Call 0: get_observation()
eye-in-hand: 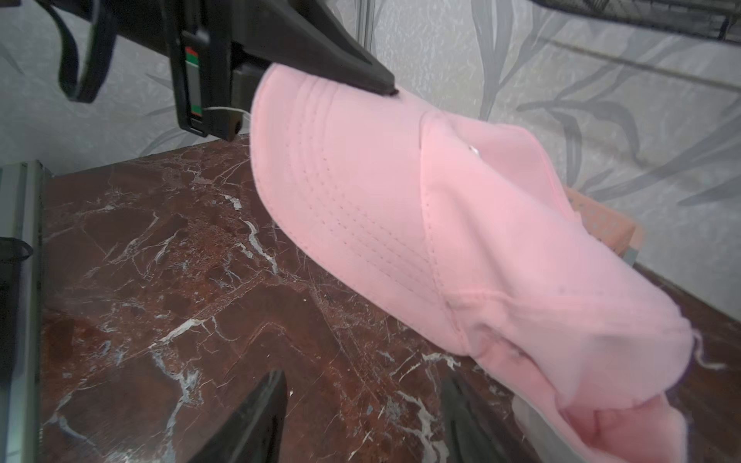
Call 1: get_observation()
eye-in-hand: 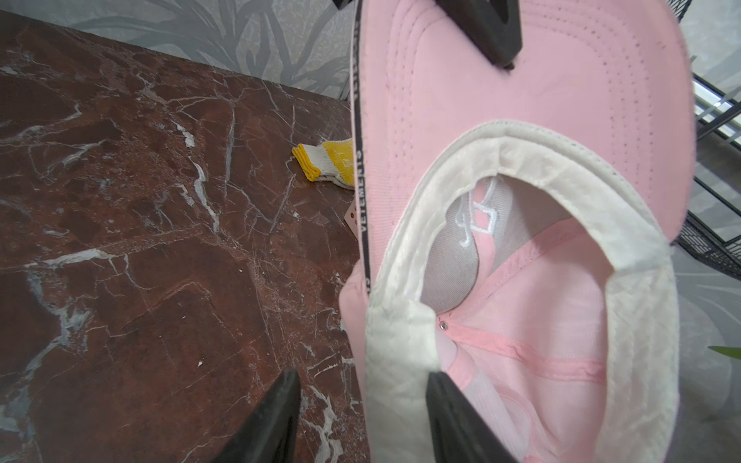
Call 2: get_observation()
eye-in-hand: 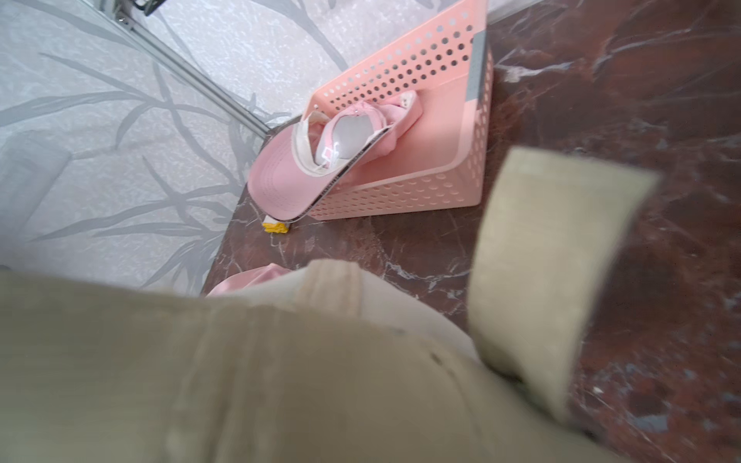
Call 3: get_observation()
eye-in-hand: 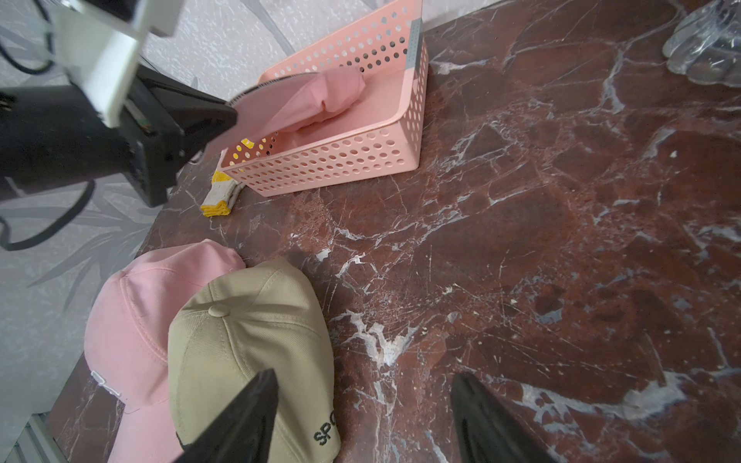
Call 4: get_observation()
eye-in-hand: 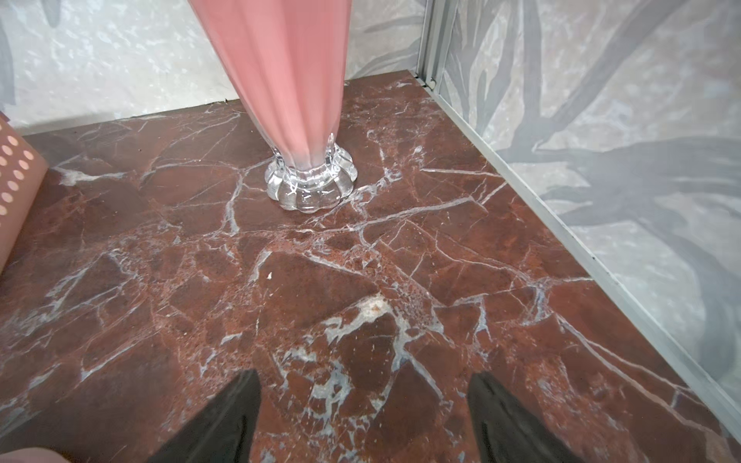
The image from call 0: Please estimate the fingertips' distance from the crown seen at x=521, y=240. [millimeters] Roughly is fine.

76

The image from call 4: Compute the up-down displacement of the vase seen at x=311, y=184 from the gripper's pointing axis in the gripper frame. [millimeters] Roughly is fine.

up: 18

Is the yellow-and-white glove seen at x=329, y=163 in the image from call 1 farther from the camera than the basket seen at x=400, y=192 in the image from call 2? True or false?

true

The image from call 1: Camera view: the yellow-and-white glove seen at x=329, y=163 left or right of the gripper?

left

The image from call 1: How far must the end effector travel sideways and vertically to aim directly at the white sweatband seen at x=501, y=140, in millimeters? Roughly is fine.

right: 60, up: 71

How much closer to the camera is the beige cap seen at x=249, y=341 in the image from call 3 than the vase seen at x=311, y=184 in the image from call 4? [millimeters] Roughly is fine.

33

